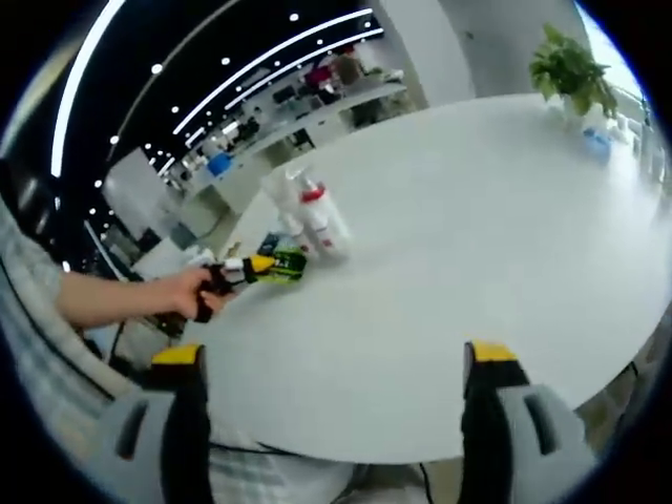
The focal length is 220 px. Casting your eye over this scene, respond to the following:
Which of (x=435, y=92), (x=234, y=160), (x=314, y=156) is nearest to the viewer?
(x=314, y=156)

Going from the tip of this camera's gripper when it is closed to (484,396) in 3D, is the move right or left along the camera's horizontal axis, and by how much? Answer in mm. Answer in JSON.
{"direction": "right", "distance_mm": 43}

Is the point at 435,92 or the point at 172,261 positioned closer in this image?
the point at 172,261

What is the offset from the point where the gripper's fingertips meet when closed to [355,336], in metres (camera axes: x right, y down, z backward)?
(0.015, 0.062, -0.150)

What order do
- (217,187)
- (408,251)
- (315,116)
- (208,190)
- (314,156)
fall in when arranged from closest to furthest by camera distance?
(408,251) < (314,156) < (315,116) < (217,187) < (208,190)

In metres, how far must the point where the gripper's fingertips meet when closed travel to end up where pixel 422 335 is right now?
0.152

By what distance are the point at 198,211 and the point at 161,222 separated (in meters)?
1.064

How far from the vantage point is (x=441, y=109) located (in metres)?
0.768

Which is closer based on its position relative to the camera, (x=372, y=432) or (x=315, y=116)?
(x=372, y=432)

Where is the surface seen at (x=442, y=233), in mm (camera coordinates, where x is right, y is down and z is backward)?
(174, -25, -328)

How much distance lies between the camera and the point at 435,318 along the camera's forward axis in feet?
0.797

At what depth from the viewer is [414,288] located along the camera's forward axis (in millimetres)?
287

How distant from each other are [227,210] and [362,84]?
10.265 feet

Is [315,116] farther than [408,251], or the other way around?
[315,116]

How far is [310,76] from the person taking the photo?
3404 millimetres

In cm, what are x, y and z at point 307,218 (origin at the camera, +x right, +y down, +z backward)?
(-4.5, -4.8, -34.7)

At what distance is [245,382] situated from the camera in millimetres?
291

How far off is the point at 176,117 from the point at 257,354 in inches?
216.24

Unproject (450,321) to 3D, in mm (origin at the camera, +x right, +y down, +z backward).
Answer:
(140, 88, -229)

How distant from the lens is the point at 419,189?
433 millimetres

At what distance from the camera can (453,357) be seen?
7.83 inches

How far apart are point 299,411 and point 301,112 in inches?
155.35

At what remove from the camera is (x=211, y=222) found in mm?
3335

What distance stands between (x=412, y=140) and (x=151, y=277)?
208.6 centimetres

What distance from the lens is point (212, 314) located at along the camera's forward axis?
327 millimetres

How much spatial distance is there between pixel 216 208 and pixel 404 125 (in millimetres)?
3520

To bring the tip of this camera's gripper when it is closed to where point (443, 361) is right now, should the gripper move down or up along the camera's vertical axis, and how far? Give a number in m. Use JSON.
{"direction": "down", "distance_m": 0.071}
